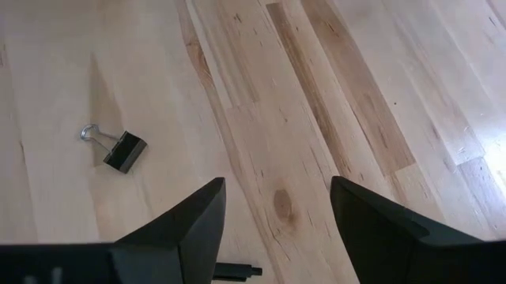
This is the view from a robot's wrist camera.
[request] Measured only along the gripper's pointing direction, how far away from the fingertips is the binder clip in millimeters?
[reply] 108 millimeters
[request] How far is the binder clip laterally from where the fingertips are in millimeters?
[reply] Left 121 millimeters
